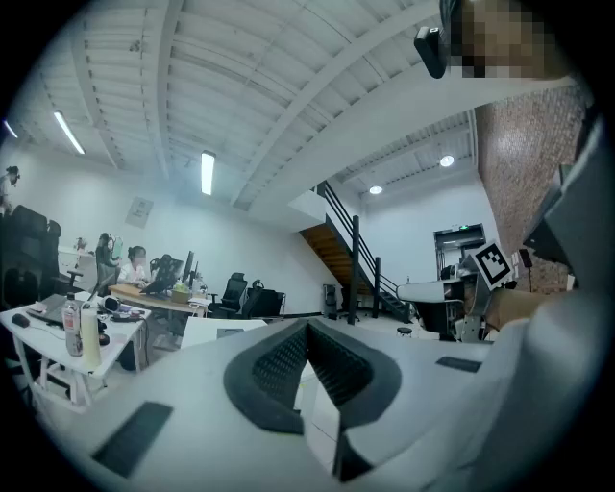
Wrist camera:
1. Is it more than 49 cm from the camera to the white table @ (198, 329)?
yes
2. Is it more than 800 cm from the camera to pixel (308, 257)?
no
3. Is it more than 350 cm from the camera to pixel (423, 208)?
yes
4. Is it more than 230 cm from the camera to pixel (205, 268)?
yes
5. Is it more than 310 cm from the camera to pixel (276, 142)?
no
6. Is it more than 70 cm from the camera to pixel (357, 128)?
yes
